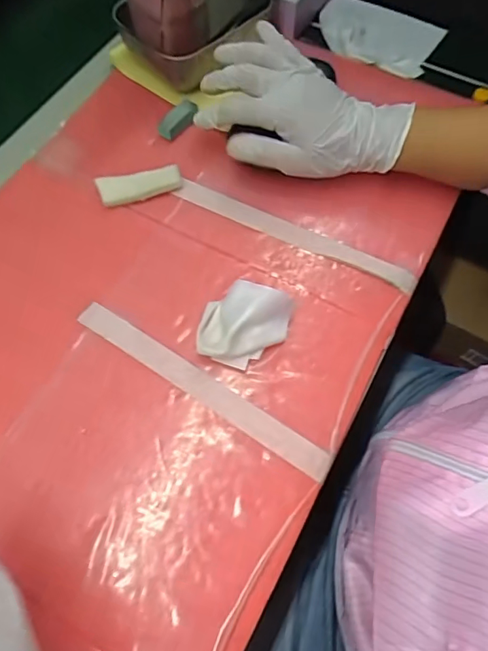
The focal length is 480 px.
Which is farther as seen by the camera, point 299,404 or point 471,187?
point 471,187

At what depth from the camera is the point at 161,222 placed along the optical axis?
0.398m

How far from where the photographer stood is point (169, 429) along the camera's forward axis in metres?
0.329

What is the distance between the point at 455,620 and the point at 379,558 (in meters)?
0.043

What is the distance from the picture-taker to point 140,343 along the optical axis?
1.166ft

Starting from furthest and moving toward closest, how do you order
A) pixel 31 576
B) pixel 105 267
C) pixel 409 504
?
pixel 105 267 > pixel 31 576 > pixel 409 504

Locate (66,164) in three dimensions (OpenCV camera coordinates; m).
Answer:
(-0.155, -0.141, 0.422)

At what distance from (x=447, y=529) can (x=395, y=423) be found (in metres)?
0.179

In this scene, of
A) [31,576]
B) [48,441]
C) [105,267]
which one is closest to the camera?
[31,576]

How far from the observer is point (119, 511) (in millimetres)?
307

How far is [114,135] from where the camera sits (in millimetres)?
439

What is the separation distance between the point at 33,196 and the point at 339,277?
10.28 inches

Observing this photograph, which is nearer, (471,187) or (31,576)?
(31,576)

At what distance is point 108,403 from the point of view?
0.337 m

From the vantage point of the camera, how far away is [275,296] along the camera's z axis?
348 millimetres

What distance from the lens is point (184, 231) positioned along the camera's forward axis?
0.396 m

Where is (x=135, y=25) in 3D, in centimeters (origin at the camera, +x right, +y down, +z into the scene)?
(-9.6, -26.6, 42.8)

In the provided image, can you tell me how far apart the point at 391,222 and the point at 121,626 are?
1.136ft

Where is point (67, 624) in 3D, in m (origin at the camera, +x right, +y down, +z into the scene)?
(-0.103, 0.175, 0.283)

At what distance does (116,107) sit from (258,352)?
272mm

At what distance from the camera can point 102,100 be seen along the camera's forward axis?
44.5 cm

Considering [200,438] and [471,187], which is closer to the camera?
[200,438]

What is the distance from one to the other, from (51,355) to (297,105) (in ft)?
0.860
